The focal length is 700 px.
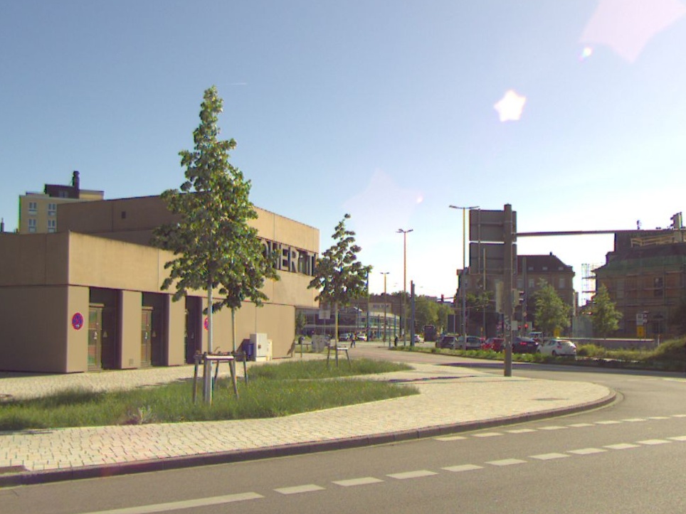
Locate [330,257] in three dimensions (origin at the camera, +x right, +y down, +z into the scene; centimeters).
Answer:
(-53, 0, 2717)

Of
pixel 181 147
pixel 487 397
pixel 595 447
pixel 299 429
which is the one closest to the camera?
pixel 595 447

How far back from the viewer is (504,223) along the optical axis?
88.4 feet

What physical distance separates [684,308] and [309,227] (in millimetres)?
29928

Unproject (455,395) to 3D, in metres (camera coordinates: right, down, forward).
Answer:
(2.42, 2.88, 15.22)

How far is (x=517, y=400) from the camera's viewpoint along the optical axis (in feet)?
45.2

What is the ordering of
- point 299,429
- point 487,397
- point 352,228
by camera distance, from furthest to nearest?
point 352,228 → point 487,397 → point 299,429

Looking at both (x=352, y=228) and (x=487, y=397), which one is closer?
(x=487, y=397)

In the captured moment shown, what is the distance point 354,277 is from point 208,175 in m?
13.7

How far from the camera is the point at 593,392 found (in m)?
16.1

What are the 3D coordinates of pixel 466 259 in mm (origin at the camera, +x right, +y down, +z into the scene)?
(4618, 143, 26937)

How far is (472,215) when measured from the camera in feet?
89.0

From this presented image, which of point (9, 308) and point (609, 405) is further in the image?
point (9, 308)

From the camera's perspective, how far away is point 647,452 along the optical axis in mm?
8335

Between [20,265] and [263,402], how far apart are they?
1473cm

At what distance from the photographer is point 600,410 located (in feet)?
42.2

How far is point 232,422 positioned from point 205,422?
0.45m

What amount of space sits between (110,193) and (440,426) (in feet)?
87.8

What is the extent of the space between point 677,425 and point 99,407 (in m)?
9.27

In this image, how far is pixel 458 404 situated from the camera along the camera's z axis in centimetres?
1296

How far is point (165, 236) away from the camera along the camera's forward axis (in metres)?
13.5

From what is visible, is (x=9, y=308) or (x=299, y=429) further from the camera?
(x=9, y=308)

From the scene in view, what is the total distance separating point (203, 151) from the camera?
13668mm
